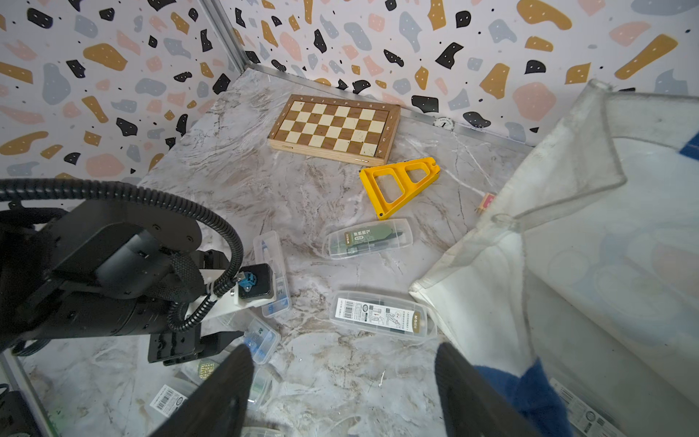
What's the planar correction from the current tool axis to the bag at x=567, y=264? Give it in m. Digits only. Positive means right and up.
(0.256, -0.085)

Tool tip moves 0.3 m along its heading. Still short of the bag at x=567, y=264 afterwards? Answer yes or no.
no

